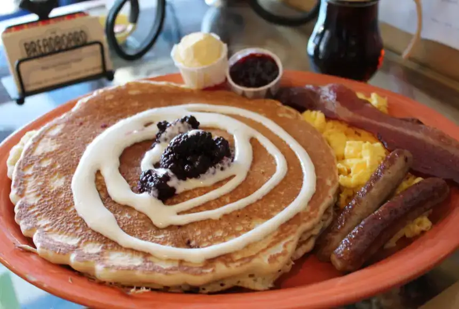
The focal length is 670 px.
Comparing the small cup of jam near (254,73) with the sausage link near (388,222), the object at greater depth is the small cup of jam.
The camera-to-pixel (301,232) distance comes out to 17.8 inches.
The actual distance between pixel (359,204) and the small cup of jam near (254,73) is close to 6.5 inches.
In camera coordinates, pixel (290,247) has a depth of 17.4 inches.
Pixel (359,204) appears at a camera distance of 18.3 inches.
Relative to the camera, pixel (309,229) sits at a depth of 18.1 inches.
